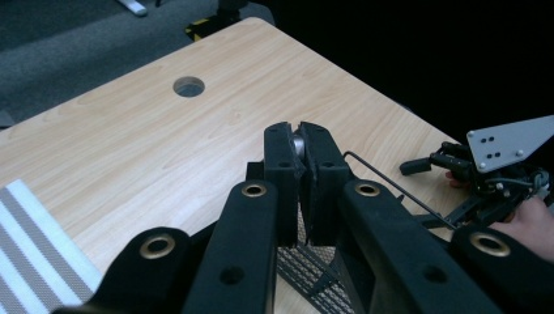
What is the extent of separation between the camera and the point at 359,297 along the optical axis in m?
0.069

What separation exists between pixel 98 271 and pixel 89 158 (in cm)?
14.6

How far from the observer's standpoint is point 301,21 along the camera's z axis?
1.254 meters

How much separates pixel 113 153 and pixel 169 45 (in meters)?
1.354

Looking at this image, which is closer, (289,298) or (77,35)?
(289,298)

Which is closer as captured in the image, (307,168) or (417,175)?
(307,168)

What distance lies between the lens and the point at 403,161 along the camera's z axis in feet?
1.447

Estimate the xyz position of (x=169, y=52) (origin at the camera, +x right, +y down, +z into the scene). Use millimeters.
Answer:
(-568, -549, 1488)

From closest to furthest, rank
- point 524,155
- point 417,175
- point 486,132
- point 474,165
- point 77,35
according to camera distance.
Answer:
point 524,155 < point 486,132 < point 474,165 < point 417,175 < point 77,35

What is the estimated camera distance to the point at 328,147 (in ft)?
0.322

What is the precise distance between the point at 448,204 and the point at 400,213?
0.403 m

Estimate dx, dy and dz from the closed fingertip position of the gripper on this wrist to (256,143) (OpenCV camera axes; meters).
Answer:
(-0.034, -0.016, 0.306)

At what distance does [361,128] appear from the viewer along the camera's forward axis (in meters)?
0.465

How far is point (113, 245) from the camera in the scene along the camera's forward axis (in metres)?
0.305

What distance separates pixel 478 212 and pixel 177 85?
45.5cm

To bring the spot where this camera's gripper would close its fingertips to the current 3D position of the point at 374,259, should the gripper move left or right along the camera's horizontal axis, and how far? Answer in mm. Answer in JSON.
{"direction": "right", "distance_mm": 16}

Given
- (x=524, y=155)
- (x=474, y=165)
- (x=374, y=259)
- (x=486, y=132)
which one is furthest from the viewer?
(x=474, y=165)

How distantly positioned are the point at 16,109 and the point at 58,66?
0.288m

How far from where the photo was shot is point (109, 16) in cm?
158.8

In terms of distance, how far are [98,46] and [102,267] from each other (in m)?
1.521

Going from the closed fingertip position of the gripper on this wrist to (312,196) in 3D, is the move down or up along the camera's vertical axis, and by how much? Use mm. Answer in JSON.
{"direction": "down", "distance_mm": 17}

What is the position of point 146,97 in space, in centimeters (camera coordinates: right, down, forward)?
(-19.8, -9.1, 43.1)

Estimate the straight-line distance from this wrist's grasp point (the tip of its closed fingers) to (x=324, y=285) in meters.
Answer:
0.210

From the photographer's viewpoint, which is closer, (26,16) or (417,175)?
(417,175)

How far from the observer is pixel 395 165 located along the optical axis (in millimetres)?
435

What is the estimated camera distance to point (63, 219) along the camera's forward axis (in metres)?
0.312

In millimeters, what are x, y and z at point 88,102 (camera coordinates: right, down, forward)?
(-274, -79, 408)
